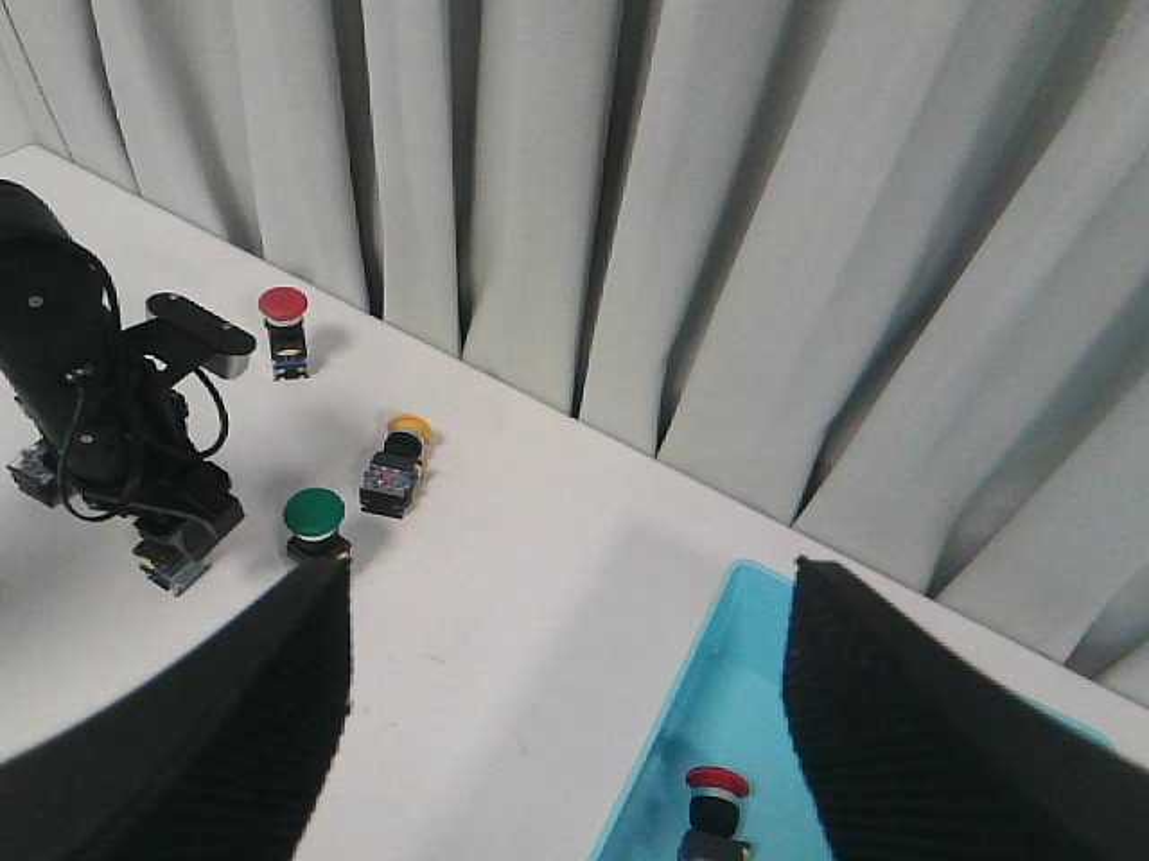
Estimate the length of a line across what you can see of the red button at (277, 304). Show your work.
Actual size ~ 3.8 cm
Endpoints: (259, 304), (307, 304)
Size in pixels = 307 - 259 = 48 px
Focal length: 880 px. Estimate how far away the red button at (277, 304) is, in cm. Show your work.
Distance from the camera = focal length * actual size / size in pixels = 880 * 3.8 / 48 = 69.7 cm
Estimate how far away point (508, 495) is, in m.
0.714
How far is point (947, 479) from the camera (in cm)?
62.7
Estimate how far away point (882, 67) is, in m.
0.451
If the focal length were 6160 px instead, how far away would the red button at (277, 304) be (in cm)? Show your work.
Distance from the camera = focal length * actual size / size in pixels = 6160 * 3.8 / 48 = 487.7 cm
